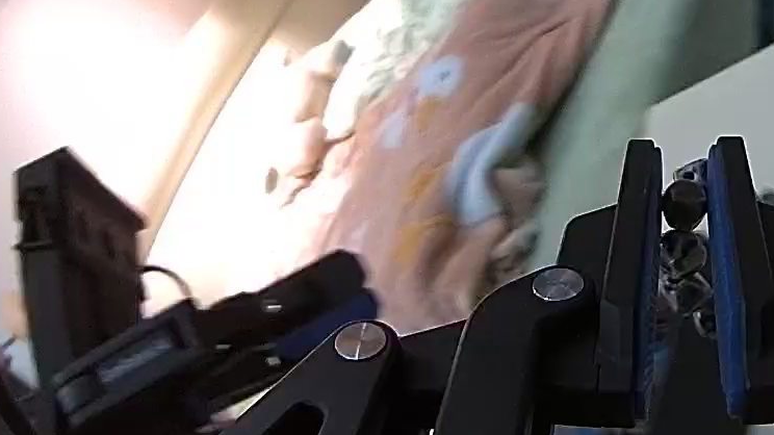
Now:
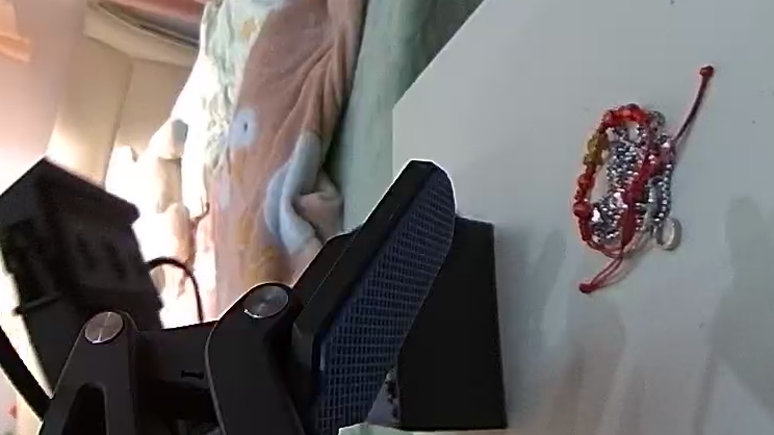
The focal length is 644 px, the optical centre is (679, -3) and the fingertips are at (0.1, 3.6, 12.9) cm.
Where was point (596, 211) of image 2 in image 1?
out of view
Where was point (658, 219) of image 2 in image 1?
out of view
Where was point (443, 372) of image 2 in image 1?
[690, 423]
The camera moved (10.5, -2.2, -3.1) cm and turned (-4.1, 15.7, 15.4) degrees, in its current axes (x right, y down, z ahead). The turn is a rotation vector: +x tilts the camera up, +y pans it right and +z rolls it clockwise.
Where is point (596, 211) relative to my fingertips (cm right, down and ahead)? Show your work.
Same point in image 1: out of view, so can't triangulate
Depth: about 25.9 cm
Right of the camera: about -3.5 cm
Down from the camera: about 9.0 cm
From the fingertips = (right, down, depth) - fingertips = (-3.5, 9.0, 25.9) - (0.1, 3.6, 12.9) = (-3.6, 5.4, 13.0) cm
Between the fingers? no
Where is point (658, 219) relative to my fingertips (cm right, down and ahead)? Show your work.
Same point in image 1: out of view, so can't triangulate
Depth: about 24.1 cm
Right of the camera: about -0.8 cm
Down from the camera: about 8.7 cm
From the fingertips = (right, down, depth) - fingertips = (-0.8, 8.7, 24.1) - (0.1, 3.6, 12.9) = (-0.9, 5.1, 11.2) cm
Between the fingers? no
